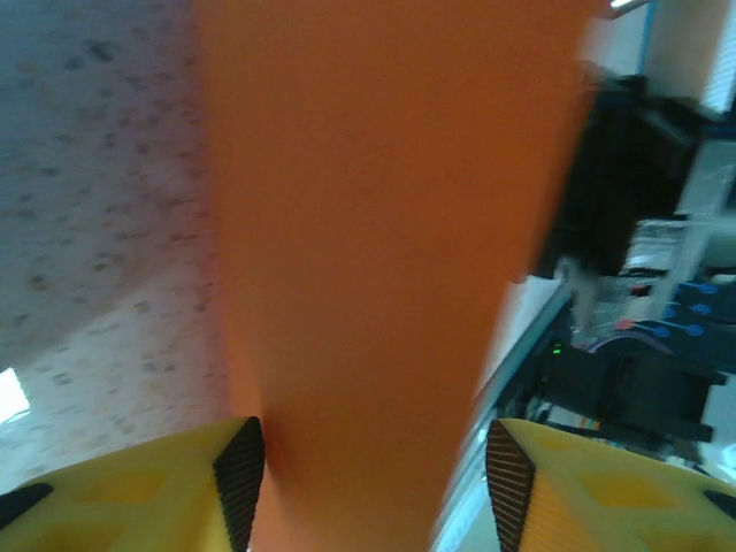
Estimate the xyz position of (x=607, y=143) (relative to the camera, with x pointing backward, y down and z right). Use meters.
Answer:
(-0.132, -0.039, 0.071)

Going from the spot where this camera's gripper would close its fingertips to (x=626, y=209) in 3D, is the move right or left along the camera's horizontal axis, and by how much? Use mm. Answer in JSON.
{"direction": "right", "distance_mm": 70}

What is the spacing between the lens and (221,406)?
14.8cm

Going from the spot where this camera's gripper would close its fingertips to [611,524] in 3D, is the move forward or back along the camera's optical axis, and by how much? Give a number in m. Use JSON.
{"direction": "back", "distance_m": 0.038}

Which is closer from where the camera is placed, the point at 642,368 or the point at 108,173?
the point at 108,173

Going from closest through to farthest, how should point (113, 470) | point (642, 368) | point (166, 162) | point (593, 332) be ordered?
point (113, 470), point (166, 162), point (593, 332), point (642, 368)

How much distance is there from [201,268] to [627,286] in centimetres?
12.3

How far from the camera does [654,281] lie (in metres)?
0.125

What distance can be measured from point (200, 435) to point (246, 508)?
0.075 ft

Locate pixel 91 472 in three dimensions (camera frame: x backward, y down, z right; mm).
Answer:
(-67, 30, -42)

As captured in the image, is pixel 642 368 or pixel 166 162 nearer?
pixel 166 162

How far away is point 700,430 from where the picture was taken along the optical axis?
0.345 m

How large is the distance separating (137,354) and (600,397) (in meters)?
0.410

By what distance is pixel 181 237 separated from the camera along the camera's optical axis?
121mm

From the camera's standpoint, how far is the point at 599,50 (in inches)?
14.89

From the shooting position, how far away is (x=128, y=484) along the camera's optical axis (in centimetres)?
7.0

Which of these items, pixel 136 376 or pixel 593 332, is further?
pixel 593 332

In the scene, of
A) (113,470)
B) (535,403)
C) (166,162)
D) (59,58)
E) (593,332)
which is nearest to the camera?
(113,470)

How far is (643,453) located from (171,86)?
43.7cm

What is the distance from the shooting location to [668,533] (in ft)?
0.184

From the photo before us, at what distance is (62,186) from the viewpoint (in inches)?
3.80

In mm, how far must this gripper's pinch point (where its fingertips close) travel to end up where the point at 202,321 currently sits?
68

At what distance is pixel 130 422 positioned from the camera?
12.3 centimetres

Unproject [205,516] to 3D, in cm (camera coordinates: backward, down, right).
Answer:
(-7.0, 3.8, -2.5)

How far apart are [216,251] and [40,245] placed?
0.044 meters

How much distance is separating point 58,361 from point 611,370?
1.426ft

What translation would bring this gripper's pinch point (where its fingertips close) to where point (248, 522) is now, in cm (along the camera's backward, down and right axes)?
(0.1, 1.7, -2.6)
